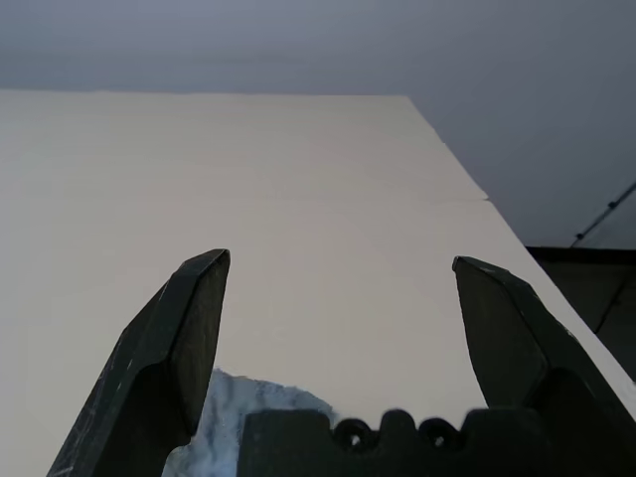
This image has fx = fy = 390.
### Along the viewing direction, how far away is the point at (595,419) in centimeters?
6.9 cm

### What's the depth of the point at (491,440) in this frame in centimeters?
6.1 cm

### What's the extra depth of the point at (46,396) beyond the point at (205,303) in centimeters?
13.2 cm

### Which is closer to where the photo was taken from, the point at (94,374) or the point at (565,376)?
the point at (565,376)

